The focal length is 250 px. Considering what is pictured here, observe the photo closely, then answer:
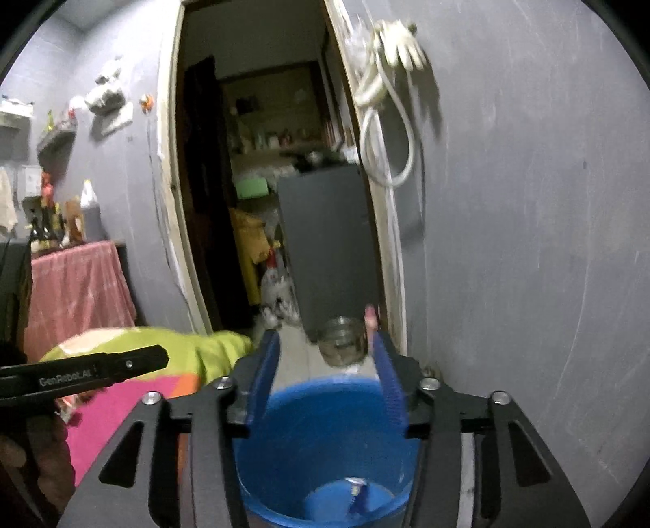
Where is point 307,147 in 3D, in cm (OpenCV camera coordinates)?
(-12.0, -101.4, 188.2)

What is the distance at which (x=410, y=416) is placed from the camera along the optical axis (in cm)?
6.6

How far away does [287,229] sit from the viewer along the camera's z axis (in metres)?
1.113

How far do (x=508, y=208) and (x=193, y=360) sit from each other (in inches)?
23.05

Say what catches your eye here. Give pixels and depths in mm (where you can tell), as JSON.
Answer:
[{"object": "white cable", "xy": [409, 133]}, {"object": "open doorway", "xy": [276, 203]}, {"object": "steel pot", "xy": [341, 341], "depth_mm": 1034}]

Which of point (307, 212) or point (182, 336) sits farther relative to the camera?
point (307, 212)

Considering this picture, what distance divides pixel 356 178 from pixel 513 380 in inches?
40.59

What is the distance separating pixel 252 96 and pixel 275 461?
238.8 cm

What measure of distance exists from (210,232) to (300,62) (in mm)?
1695

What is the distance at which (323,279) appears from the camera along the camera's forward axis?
1184 mm

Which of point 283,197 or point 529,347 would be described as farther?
point 283,197

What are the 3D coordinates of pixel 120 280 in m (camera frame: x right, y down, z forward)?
(-0.684, 0.034, 0.640)

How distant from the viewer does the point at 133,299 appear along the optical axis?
74.4 centimetres

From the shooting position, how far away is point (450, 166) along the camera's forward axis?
53.6cm

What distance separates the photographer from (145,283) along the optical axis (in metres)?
0.745

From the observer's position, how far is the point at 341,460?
0.381 m

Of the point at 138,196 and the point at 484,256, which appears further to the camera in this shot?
the point at 138,196

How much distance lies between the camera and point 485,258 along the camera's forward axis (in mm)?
484
